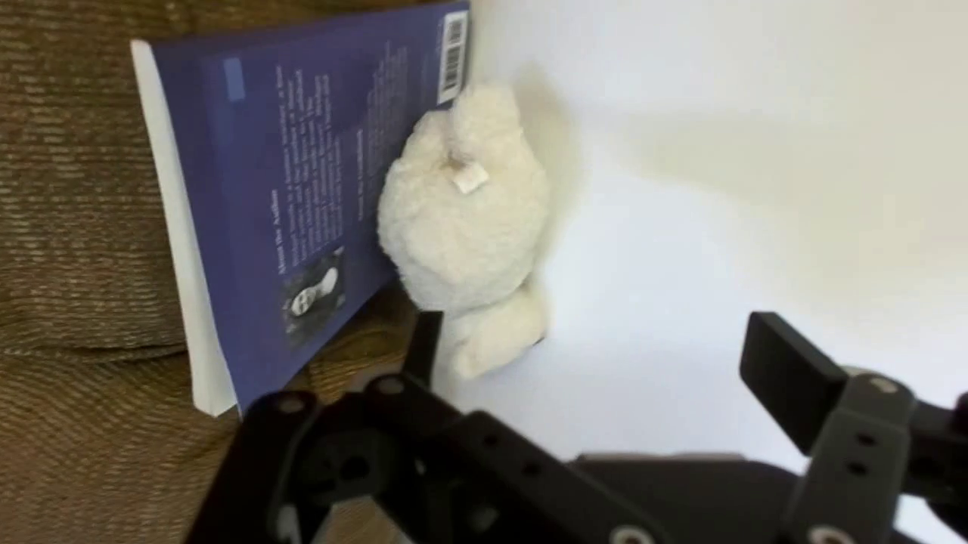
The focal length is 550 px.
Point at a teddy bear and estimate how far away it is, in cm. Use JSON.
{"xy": [465, 199], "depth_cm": 29.4}
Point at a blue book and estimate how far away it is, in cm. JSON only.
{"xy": [283, 108], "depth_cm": 22.1}
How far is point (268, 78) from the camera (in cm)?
20.9
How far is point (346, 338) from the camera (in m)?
0.333
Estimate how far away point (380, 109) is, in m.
0.280
